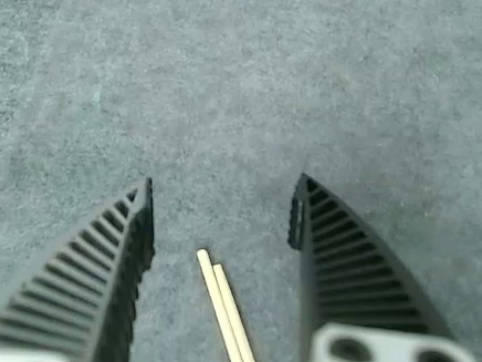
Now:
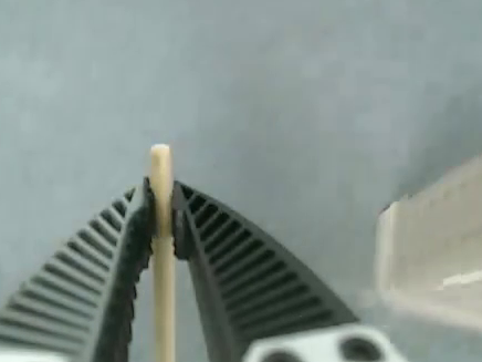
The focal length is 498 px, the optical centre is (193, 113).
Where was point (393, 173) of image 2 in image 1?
out of view
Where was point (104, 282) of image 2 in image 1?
on the gripper
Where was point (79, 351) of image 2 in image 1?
on the gripper
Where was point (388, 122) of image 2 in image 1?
out of view
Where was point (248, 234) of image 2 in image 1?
on the gripper
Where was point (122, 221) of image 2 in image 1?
on the gripper
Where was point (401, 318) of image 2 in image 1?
out of view
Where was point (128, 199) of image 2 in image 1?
on the gripper
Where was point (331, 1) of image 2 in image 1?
out of view
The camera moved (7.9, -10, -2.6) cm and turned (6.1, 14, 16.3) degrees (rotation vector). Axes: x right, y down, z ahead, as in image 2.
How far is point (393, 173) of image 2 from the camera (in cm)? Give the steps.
In image 1: out of view, so can't triangulate
Depth by eye ≈ 38.7 cm
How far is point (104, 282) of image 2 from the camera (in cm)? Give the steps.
In image 1: it moves with the camera, so can't triangulate
Depth by eye ≈ 9.2 cm
